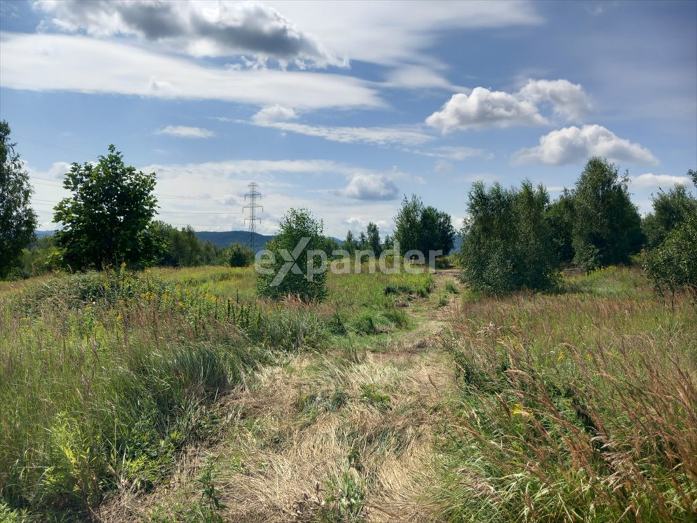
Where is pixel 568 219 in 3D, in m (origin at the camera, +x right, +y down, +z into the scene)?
(13.73, -2.61, 29.83)

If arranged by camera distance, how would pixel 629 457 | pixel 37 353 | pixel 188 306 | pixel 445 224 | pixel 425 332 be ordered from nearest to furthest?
pixel 629 457 < pixel 37 353 < pixel 188 306 < pixel 425 332 < pixel 445 224

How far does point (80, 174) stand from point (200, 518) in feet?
47.7

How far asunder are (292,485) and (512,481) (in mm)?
1621

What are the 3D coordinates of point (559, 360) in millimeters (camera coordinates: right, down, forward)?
(2086, 981, 4738)

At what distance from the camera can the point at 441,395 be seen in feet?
15.9

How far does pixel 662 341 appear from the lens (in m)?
4.79

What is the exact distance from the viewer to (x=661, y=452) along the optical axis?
114 inches

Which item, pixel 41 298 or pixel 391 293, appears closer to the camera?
pixel 41 298

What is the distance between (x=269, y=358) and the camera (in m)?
6.28

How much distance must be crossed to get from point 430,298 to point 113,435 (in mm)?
13593

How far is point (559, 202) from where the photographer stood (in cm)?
3459

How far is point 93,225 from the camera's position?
14625 mm

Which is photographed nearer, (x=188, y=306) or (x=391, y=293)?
(x=188, y=306)

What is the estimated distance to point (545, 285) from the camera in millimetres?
17109

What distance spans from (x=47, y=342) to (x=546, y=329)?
5675 millimetres

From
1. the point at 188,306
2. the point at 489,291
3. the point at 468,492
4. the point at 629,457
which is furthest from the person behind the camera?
the point at 489,291

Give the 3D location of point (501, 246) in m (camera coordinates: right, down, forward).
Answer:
(5.52, -0.53, 17.22)

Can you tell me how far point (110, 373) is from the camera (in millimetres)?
4707

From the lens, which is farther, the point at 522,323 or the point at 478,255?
the point at 478,255

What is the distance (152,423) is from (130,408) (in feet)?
0.95

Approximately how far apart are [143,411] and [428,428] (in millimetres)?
2671

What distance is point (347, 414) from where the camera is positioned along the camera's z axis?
4664mm
